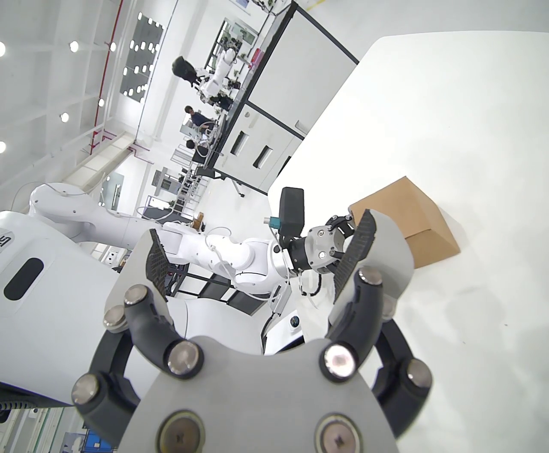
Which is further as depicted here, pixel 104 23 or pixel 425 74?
pixel 104 23

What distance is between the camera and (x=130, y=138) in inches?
235.23

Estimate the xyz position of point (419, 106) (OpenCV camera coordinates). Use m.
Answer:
(0.278, -0.203, 0.372)

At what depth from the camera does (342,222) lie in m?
0.332

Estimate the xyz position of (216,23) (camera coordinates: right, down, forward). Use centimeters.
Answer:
(-136.0, -468.6, 482.4)

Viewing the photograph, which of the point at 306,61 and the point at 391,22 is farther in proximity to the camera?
the point at 391,22

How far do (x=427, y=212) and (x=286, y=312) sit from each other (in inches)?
57.06

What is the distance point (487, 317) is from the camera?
196 millimetres

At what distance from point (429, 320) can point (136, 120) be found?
7511 mm

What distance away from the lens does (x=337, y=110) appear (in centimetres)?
60.8

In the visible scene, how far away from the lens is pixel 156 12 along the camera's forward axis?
4558 millimetres

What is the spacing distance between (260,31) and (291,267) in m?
6.136

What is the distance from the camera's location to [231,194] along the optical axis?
411.4 cm

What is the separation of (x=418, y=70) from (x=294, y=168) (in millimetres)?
406

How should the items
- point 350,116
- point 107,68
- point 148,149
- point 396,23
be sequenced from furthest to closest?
point 148,149 → point 107,68 → point 396,23 → point 350,116

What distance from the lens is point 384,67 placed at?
0.497 m

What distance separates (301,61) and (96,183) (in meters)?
6.836

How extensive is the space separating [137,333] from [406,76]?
1.962ft

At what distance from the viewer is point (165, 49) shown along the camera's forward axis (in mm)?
5003

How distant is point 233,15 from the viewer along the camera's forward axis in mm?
4764

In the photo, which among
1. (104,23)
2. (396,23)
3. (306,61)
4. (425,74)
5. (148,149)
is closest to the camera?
(425,74)

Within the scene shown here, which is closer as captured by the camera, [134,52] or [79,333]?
[79,333]

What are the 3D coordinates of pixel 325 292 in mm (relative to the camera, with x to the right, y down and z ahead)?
(105, 152, 399)
